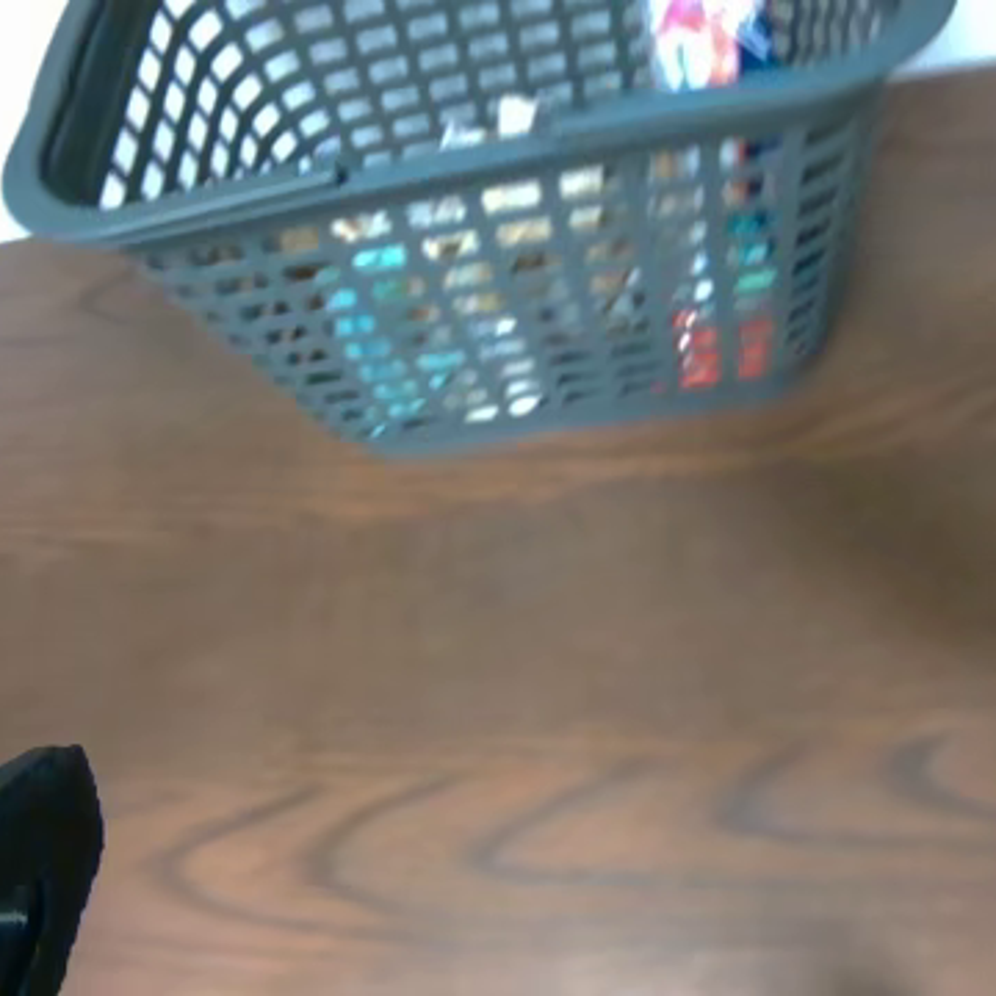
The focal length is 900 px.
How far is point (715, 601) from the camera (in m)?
0.546
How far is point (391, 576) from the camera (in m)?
0.596
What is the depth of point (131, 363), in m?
0.738
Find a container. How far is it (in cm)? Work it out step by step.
Location: (471, 195)
Edges: (26, 226), (850, 226)
Span in the image = 850 - 26 = 824 px
Actual span ≈ 39.1 cm
Distance from the camera = focal length · actual span / span in the image = 900 · 39.1 / 824 = 42.7 cm
